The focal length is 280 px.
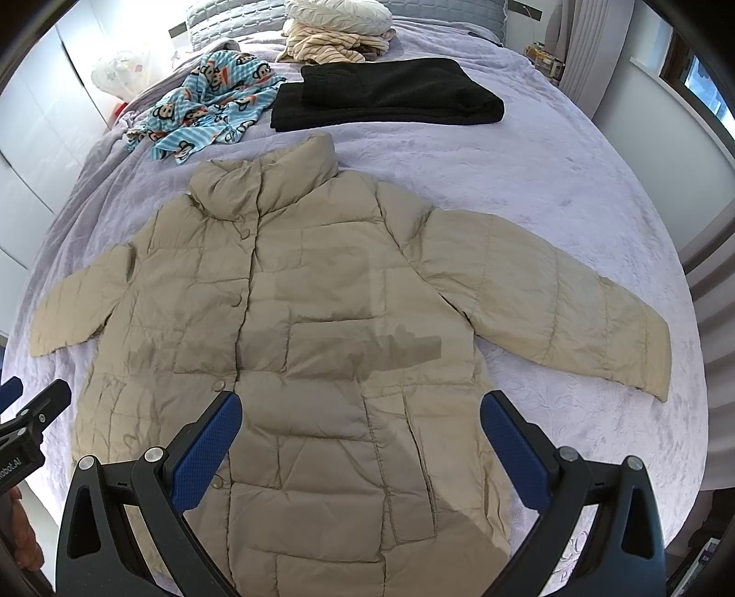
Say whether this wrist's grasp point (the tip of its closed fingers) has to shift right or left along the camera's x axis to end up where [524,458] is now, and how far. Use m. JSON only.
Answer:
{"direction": "right", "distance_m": 0.050}

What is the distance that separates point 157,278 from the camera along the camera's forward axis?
32.3cm

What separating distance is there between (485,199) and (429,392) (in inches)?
11.87

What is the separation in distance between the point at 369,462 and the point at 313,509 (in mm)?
70

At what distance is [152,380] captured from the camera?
270 mm

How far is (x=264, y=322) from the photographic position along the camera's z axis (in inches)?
11.72

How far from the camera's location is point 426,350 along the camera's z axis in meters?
0.267

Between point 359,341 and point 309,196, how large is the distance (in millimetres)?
203

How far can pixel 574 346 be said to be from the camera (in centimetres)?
25.6

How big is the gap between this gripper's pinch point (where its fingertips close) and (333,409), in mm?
136

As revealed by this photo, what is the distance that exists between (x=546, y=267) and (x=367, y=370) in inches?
9.82

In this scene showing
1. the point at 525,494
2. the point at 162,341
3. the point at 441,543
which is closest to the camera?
the point at 525,494

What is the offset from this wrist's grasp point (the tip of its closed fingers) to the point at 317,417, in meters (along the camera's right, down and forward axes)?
(-0.040, 0.060, 0.120)

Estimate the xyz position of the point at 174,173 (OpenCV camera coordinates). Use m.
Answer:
(-0.380, -0.286, 0.440)

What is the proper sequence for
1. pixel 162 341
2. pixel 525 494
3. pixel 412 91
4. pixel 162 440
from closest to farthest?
1. pixel 525 494
2. pixel 162 440
3. pixel 162 341
4. pixel 412 91

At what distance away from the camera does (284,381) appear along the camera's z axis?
0.881 ft

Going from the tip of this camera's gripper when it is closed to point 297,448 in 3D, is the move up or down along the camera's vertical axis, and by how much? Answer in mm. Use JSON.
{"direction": "down", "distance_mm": 88}

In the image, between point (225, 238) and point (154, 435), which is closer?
point (154, 435)

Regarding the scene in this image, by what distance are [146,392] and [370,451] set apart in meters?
0.270

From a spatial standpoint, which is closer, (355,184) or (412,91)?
(355,184)

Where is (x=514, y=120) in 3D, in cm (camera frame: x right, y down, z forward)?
(36.4, -45.6, 48.2)

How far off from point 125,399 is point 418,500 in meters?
0.359

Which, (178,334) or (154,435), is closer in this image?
(154,435)

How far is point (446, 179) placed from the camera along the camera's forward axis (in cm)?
39.3

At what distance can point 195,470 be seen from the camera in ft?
0.226

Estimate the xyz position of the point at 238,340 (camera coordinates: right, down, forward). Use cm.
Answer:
(-13.4, 3.0, 29.3)

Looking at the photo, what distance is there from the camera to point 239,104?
1.568ft
